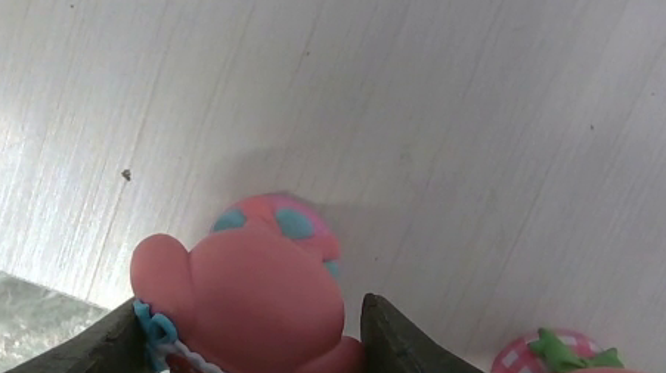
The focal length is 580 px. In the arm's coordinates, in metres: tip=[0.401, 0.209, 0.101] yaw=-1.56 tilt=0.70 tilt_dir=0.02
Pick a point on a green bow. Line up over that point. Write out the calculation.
Green bow: pixel (560, 357)
Where the gripper would land: (260, 307)
Offset right in the image: about 0.082 m
Offset up in the image: about -0.017 m
Image right, in the arm's axes = (cos(yaw), sin(yaw)) = (cos(-1.56), sin(-1.56)) = (0.011, -1.000)
Image up, in the arm's axes = (-sin(yaw), cos(yaw)) = (1.000, 0.011)
Move = offset right * image right + offset up * image up = 0.082 * (0.011, -1.000) + (-0.017) * (1.000, 0.011) = (-0.016, -0.082) m
Target = tip + move = (0.401, 0.209) + (-0.016, -0.082) = (0.385, 0.127) m
Distance to move = sqrt((-0.016)^2 + (-0.082)^2) = 0.084 m
Lined up before the move (within 0.02 m)? 0.084 >= 0.02, so no
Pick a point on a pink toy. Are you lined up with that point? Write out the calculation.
Pink toy: pixel (242, 313)
Where the gripper would land: (260, 307)
Offset right in the image: about -0.002 m
Offset up in the image: about 0.009 m
Image right, in the arm's axes = (cos(yaw), sin(yaw)) = (cos(-1.56), sin(-1.56)) = (0.011, -1.000)
Image up, in the arm's axes = (-sin(yaw), cos(yaw)) = (1.000, 0.011)
Move = offset right * image right + offset up * image up = -0.002 * (0.011, -1.000) + 0.009 * (1.000, 0.011) = (0.009, 0.002) m
Target = tip + move = (0.401, 0.209) + (0.009, 0.002) = (0.410, 0.211) m
Distance to move = sqrt(0.009^2 + 0.002^2) = 0.009 m
Lined up (within 0.02 m)? 0.009 < 0.02, so yes
